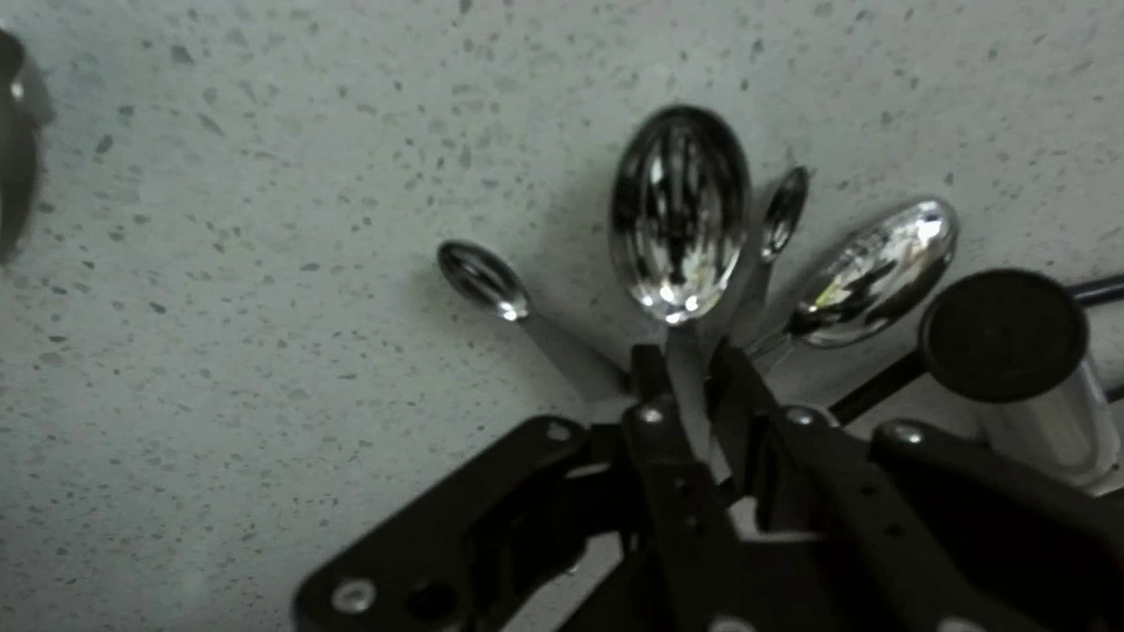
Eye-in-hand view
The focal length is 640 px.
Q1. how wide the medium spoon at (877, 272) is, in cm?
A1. 2.3 centimeters

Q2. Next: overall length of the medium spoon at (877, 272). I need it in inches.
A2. 1.8 inches

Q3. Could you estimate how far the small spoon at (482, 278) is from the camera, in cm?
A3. 14.4 centimeters

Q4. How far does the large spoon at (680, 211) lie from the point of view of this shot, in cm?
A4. 13.5 centimeters

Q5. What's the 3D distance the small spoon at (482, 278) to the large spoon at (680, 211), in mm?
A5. 46 millimeters

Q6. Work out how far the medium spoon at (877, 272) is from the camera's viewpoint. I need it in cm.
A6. 15.3 centimeters

